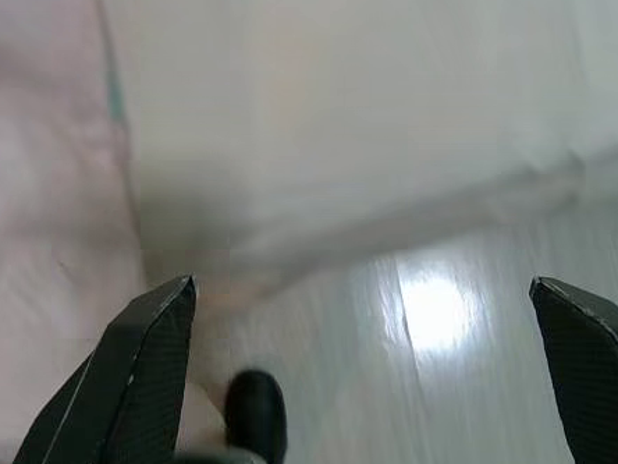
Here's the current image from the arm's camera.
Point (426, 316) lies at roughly 665 mm from the camera.
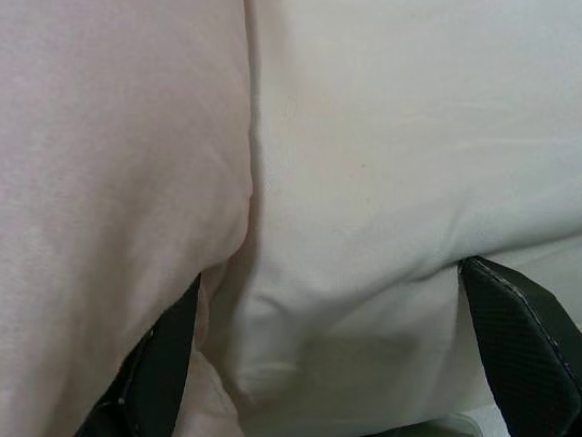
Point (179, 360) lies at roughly 84 mm from the camera.
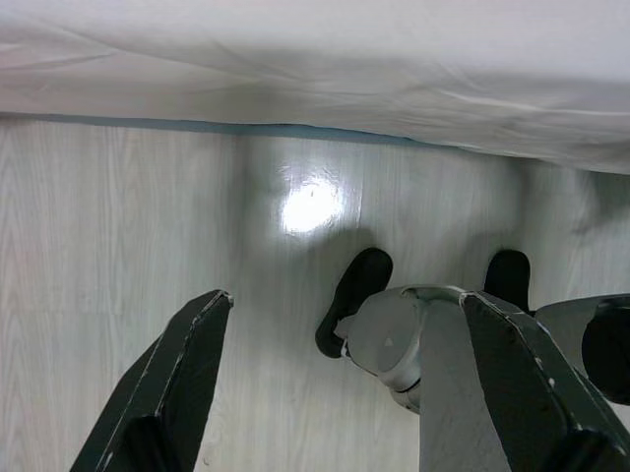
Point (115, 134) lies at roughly 603 mm from the camera.
